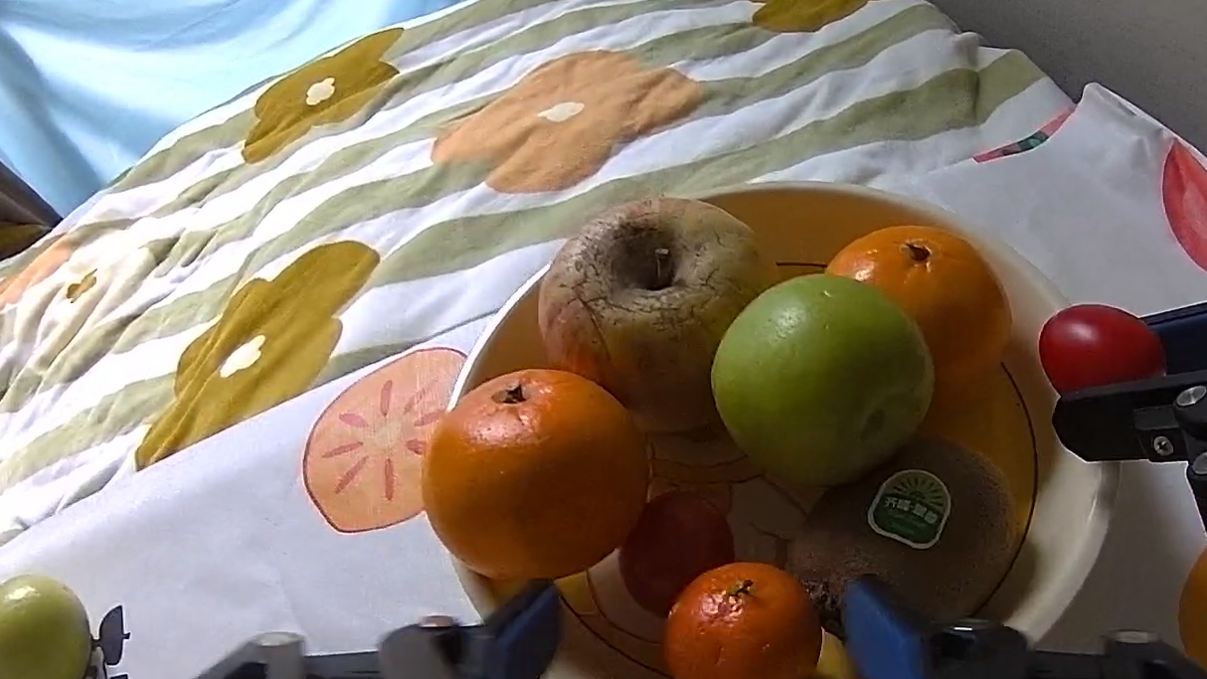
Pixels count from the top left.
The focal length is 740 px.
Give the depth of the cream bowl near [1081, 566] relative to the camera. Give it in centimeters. It's about 16.4 cm away.
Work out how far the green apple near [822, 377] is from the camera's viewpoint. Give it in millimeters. That's 165 mm.
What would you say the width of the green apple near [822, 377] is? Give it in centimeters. That'd be about 5.1 cm.
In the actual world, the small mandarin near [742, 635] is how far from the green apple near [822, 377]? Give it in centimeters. Approximately 6.0 cm.
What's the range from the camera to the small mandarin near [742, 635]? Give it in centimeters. It's roughly 16.0 cm from the lens.
